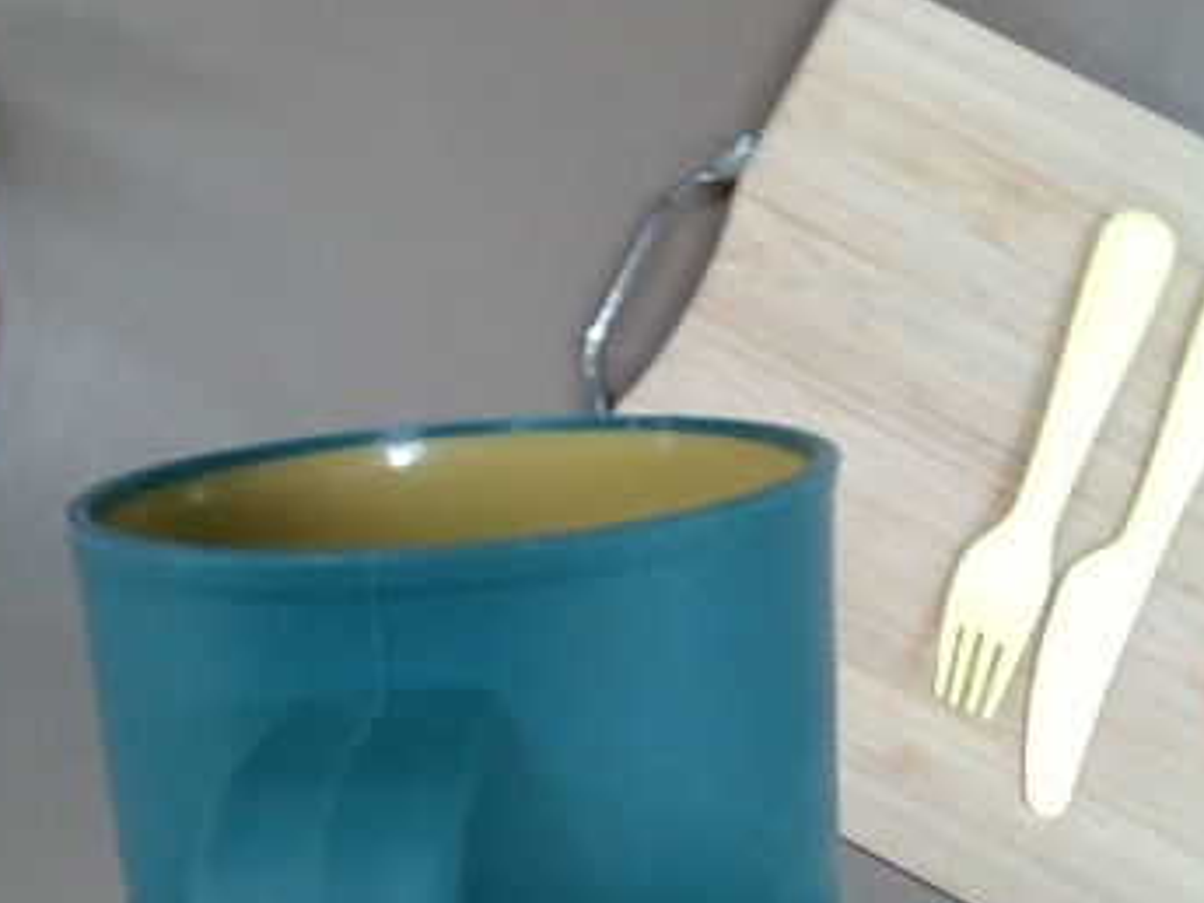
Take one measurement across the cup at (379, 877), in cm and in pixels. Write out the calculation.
Physical size: about 6.8 cm
Endpoints: (127, 880), (834, 873)
Apparent size = sqrt((834 - 127)^2 + (880 - 873)^2) = 707 px
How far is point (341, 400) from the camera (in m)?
0.415
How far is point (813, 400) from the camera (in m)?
0.400
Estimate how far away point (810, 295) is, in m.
0.405
